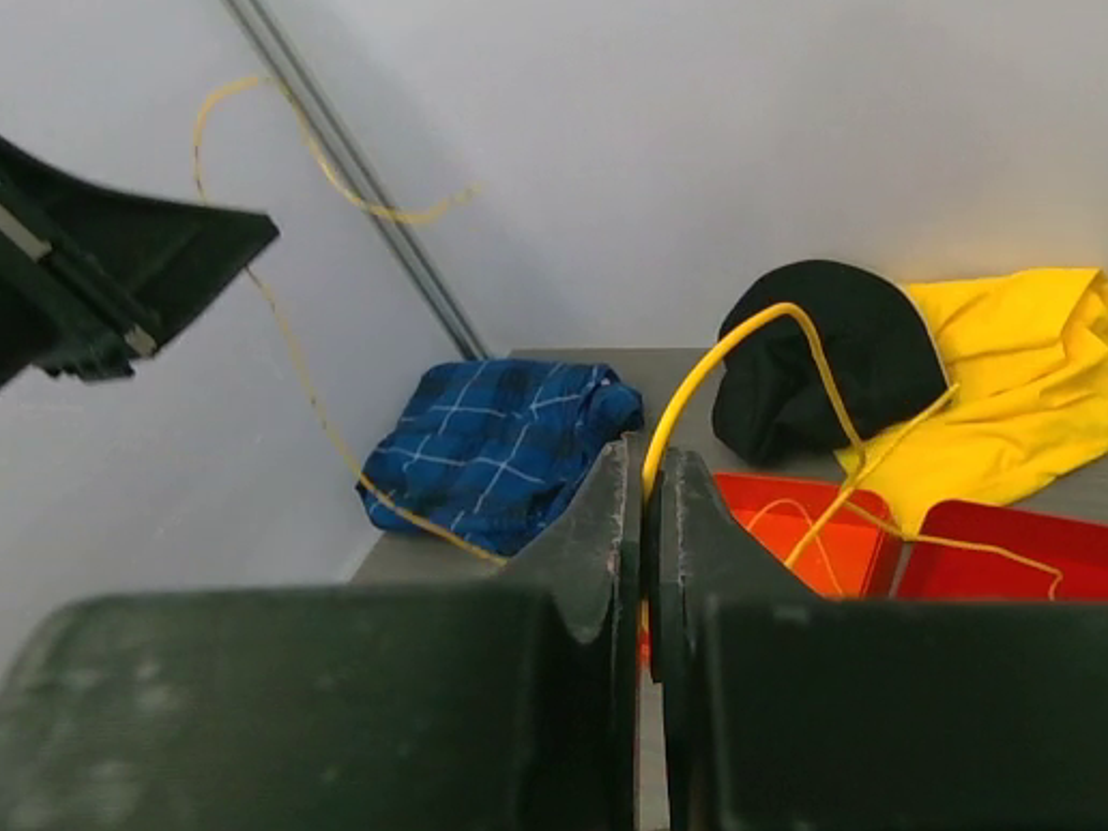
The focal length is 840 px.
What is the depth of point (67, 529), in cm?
75.7
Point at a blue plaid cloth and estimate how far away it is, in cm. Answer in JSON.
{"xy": [490, 449], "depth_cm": 95.1}
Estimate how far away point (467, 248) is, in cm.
105.6
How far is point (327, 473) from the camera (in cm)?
99.5
